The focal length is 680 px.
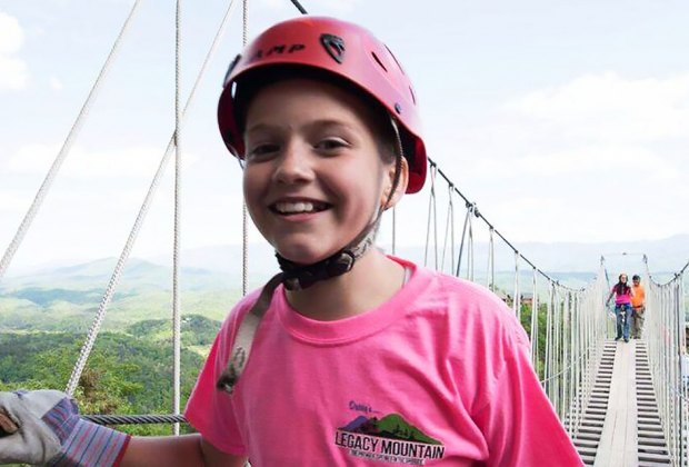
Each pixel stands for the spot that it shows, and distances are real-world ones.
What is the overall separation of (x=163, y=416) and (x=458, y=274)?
151 cm

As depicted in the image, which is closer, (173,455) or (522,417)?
(522,417)

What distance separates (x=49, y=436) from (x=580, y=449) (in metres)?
7.05

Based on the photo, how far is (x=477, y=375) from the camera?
2.27 ft

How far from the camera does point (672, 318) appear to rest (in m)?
5.61

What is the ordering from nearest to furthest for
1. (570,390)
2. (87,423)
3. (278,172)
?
1. (278,172)
2. (87,423)
3. (570,390)

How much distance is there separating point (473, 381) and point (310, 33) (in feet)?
1.31

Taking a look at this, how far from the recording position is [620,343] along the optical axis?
1215 cm

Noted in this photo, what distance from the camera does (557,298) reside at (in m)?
7.26

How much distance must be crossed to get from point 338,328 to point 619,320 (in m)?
11.9

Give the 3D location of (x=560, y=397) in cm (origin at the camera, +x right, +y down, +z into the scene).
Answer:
(275, 208, 860)

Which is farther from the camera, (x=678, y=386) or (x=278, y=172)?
(x=678, y=386)

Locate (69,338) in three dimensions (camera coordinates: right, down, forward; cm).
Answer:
(-149, 57, 367)

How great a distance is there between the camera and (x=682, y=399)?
4.76 meters

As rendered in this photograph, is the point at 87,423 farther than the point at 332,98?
Yes

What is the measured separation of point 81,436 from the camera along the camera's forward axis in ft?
2.76

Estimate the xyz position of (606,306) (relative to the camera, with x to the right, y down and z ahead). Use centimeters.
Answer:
(527, 146, 1362)

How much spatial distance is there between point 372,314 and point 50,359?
9.53 ft

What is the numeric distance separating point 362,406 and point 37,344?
2.52m

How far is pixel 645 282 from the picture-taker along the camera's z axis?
12062 millimetres

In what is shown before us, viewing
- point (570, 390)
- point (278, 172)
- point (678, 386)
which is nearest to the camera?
point (278, 172)

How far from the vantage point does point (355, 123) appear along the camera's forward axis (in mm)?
692

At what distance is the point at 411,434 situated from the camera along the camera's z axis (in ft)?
2.25
